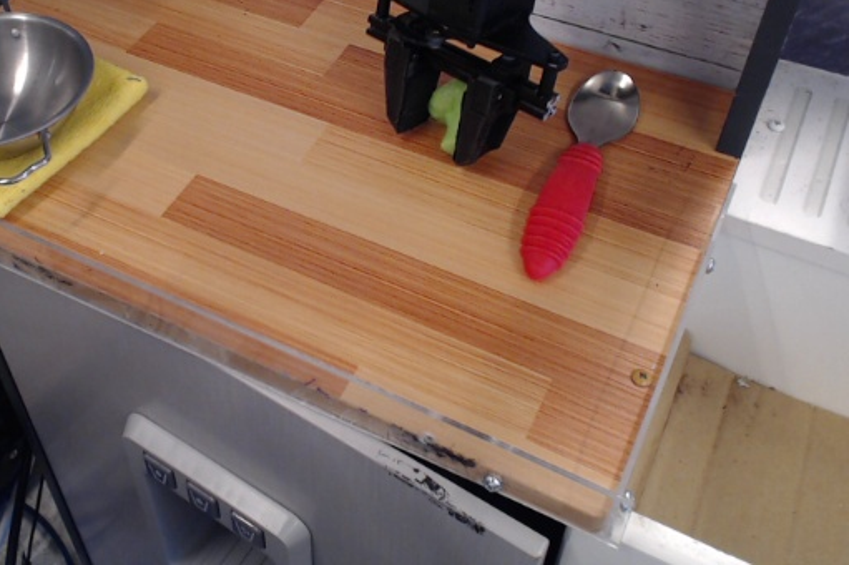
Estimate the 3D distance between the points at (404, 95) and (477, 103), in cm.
4.4
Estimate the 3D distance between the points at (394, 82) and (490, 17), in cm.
6.1
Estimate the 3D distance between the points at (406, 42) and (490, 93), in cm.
5.0
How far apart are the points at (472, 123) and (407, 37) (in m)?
0.05
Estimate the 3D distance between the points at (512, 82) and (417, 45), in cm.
5.0
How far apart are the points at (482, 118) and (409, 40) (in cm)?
5.1
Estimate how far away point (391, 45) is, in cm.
46.9
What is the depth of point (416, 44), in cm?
46.5
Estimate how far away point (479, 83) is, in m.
0.44
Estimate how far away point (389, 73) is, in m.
0.48
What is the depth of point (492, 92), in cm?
43.8
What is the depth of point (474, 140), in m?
0.46
